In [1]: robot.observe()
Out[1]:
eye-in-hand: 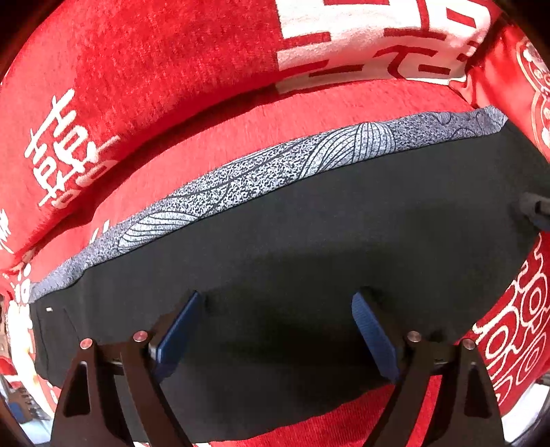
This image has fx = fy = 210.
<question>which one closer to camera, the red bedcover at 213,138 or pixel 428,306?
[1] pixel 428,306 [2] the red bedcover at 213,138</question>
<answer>1</answer>
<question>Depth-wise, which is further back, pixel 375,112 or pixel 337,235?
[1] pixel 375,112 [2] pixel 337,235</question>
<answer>1</answer>
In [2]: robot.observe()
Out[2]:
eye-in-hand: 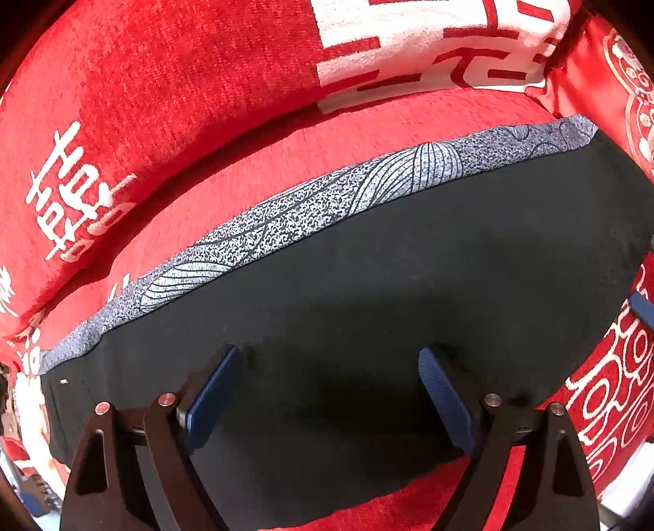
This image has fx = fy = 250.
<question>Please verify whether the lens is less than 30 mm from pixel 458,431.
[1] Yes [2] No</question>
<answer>2</answer>
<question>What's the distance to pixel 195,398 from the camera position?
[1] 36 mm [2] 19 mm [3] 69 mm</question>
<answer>3</answer>
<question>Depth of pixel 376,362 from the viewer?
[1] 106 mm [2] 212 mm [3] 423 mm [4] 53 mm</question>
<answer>1</answer>
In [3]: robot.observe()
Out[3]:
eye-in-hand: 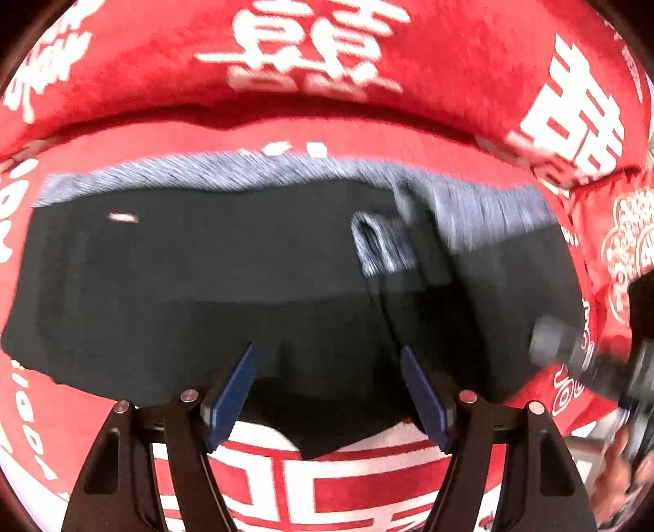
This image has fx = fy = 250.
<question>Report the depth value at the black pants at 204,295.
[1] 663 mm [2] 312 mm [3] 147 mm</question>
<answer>3</answer>
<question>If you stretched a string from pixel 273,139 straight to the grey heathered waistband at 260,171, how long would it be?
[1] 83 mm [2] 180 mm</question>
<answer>1</answer>
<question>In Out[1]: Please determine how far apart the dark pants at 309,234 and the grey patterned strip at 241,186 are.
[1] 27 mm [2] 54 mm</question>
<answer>2</answer>
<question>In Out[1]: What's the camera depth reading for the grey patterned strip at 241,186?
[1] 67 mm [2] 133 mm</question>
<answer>2</answer>
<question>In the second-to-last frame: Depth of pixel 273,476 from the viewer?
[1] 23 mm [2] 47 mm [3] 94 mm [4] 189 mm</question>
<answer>3</answer>
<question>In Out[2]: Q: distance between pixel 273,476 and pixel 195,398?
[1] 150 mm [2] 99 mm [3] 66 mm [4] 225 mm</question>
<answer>3</answer>
